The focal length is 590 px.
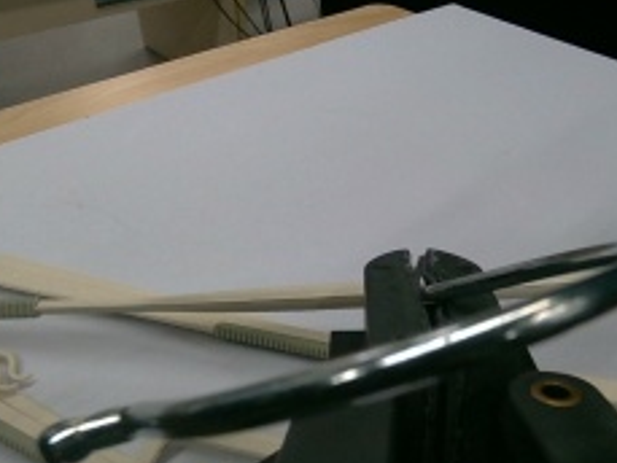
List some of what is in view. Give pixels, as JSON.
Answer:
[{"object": "metal hook", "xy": [392, 362]}]

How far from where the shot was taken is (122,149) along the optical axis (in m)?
0.384

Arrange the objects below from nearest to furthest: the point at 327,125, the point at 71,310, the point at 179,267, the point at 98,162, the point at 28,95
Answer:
the point at 71,310
the point at 179,267
the point at 98,162
the point at 327,125
the point at 28,95

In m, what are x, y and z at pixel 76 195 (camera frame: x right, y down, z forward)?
(-0.131, -0.020, 0.345)

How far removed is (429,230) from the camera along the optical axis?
316 mm

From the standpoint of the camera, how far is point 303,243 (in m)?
0.308

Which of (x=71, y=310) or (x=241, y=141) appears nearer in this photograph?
(x=71, y=310)

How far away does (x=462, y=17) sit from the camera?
0.582m

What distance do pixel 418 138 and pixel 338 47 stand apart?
6.54 inches

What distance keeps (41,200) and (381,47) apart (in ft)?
1.036

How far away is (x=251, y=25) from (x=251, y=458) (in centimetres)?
165.0

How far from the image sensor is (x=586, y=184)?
0.349 m

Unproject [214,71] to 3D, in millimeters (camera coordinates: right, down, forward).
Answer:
(-80, -138, 521)

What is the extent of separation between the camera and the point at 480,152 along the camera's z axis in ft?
1.249

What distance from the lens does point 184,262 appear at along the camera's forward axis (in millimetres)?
298

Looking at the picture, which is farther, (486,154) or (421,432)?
(486,154)

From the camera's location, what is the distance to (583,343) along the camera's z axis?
0.816 ft

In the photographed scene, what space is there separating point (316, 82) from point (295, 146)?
0.329 ft
